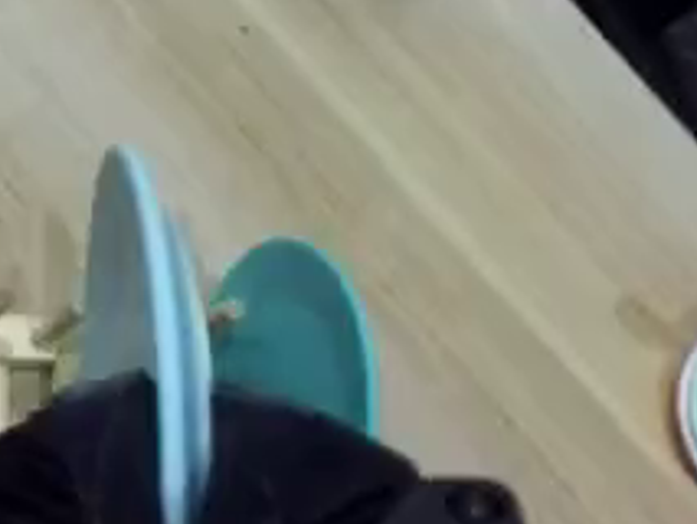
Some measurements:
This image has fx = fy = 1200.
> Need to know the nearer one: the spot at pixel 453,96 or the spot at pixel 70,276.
spot at pixel 70,276
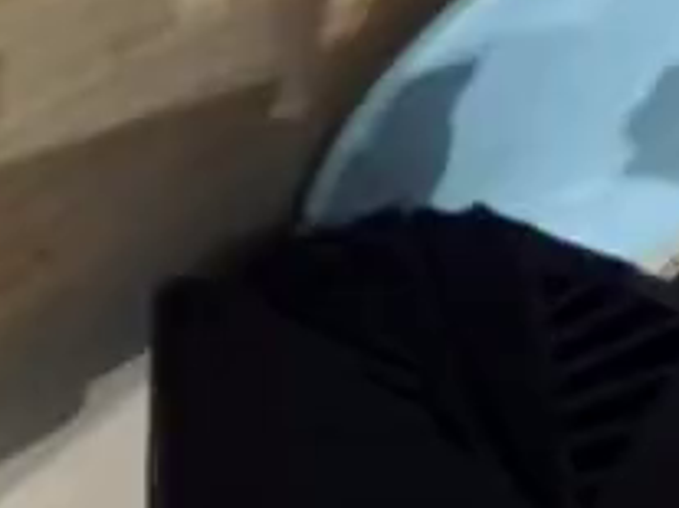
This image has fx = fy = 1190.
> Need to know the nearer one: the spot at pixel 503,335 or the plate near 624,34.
spot at pixel 503,335
